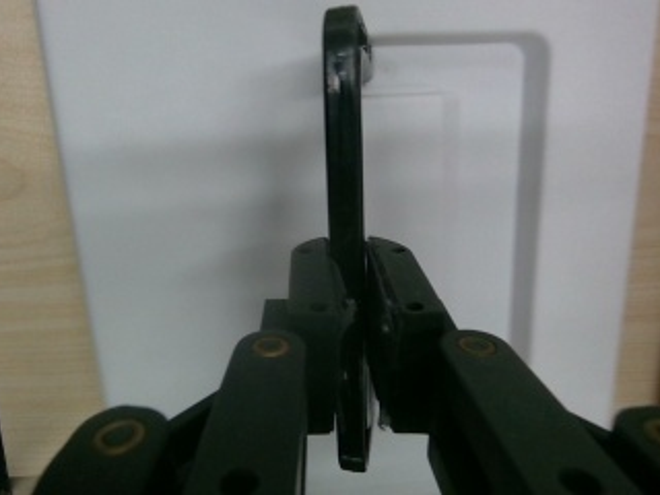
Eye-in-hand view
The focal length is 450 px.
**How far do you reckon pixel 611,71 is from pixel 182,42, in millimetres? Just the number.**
146

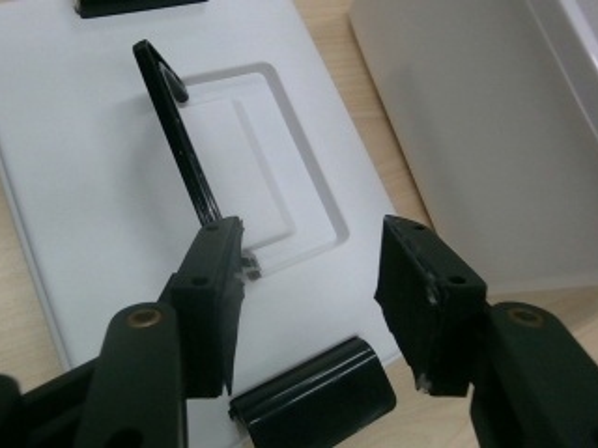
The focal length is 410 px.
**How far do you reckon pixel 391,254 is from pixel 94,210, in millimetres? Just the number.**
141

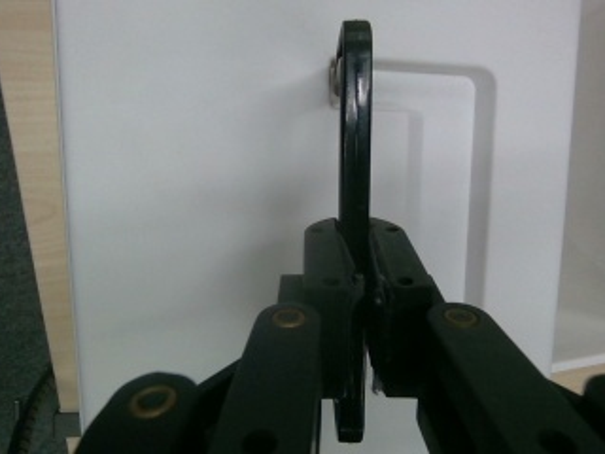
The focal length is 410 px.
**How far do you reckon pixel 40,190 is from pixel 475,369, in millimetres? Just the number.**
340

